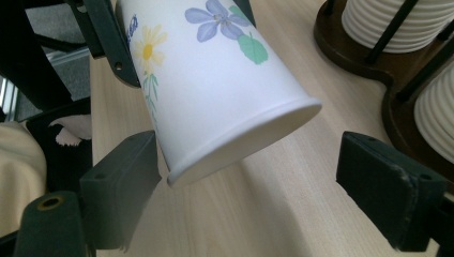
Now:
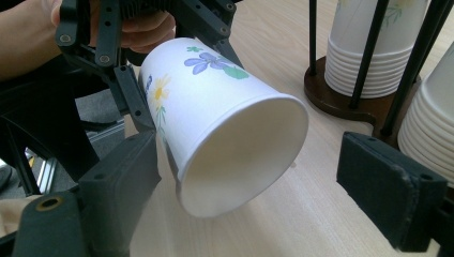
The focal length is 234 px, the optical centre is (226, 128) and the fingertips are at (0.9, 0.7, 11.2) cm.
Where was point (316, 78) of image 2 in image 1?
[331, 19]
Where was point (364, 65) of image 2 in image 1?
[401, 14]
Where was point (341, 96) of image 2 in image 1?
[358, 47]
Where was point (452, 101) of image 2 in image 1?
out of view
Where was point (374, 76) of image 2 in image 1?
[407, 26]
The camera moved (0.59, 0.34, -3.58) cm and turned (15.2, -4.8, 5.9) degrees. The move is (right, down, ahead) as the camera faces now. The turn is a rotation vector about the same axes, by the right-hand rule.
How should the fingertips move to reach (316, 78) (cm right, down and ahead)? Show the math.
Same point in image 1: (331, 19)
Lens distortion: small
Corrected for the turn = (331, 19) rotated by (-15.2, 4.8, -5.9) degrees = (337, 75)
Disparity in x = 337 - 316 = 21 px
Pixels from centre = 337 - 226 = 111 px
Depth = (focal length * move right - pixels from centre * move ahead) / disparity = (234 * 0.59 - 111 * (-3.58)) / 21 = (138.06 - (-397.38)) / 21 = 535.44 / 21 = 25.5 cm
Right of the camera = (x - centre x) * depth / focal length = (316 - 226) * 25.5 / 234 = 9.8 cm
Down from the camera = (y - centre y) * depth / focal length = (78 - 128) * 25.5 / 234 = -5.4 cm
Offset = (right, down, depth) - fingertips = (9.8, -5.4, 25.5) - (0.9, 0.7, 11.2) = (8.9, -6.1, 14.3) cm
Would the fingertips close on that exact spot? no
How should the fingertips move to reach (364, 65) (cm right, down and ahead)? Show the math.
Same point in image 1: (401, 14)
Lens distortion: small
Corrected for the turn = (401, 14) rotated by (-15.2, 4.8, -5.9) degrees = (405, 62)
Disparity in x = 405 - 364 = 41 px
Pixels from centre = 405 - 226 = 179 px
Depth = (focal length * move right - pixels from centre * move ahead) / disparity = (234 * 0.59 - 179 * (-3.58)) / 41 = (138.06 - (-640.82)) / 41 = 778.88 / 41 = 19.0 cm
Right of the camera = (x - centre x) * depth / focal length = (364 - 226) * 19.0 / 234 = 11.2 cm
Down from the camera = (y - centre y) * depth / focal length = (65 - 128) * 19.0 / 234 = -5.1 cm
Offset = (right, down, depth) - fingertips = (11.2, -5.1, 19.0) - (0.9, 0.7, 11.2) = (10.3, -5.8, 7.8) cm
Would the fingertips close on that exact spot? no
